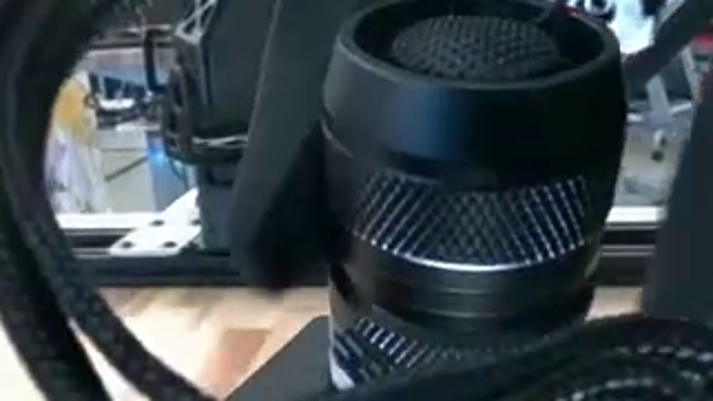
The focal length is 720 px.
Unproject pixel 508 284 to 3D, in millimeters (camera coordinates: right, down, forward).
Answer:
(16, 9, 74)

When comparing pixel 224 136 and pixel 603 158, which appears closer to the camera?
pixel 603 158

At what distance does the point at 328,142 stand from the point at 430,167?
0.042 ft

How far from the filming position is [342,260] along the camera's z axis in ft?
0.261

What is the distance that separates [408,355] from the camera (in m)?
0.079

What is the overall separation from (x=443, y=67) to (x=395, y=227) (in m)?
0.017

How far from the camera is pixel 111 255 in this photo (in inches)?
19.37

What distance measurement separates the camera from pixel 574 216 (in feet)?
0.240

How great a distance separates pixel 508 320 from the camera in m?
0.076

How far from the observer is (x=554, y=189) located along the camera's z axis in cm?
7.1

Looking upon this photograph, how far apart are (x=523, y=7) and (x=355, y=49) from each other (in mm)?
21

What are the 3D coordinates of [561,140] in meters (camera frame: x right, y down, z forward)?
(0.020, -0.006, 0.069)

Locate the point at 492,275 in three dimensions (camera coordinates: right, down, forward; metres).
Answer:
(0.014, 0.008, 0.073)

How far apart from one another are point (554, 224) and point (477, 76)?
1.7cm

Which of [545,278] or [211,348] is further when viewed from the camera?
[211,348]

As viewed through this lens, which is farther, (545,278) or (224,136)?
(224,136)

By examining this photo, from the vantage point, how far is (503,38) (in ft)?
0.249

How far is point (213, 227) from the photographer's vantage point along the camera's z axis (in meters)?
0.476

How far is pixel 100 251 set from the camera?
1.641 feet
